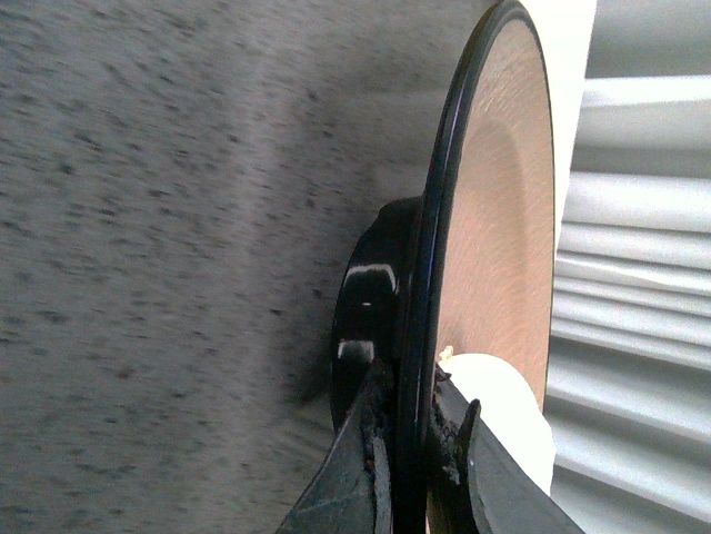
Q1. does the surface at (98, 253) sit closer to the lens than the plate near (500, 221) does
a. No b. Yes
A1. b

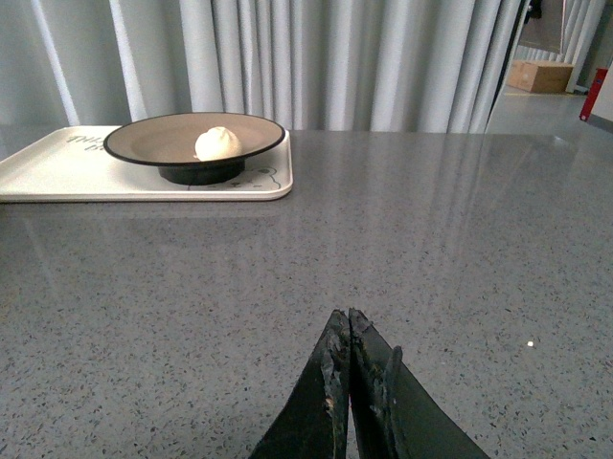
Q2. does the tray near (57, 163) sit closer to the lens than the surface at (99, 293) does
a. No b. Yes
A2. a

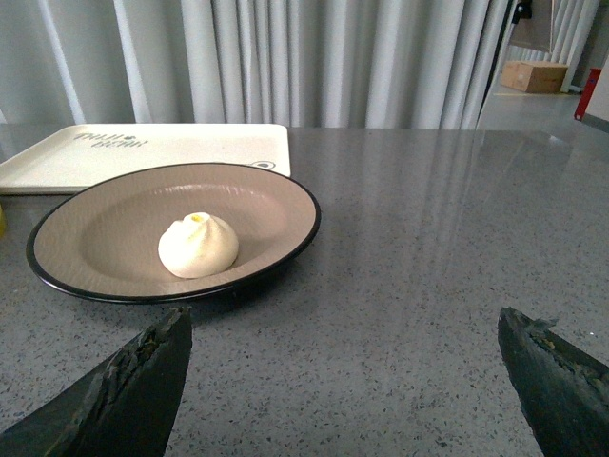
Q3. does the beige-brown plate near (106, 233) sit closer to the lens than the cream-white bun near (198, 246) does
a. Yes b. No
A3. b

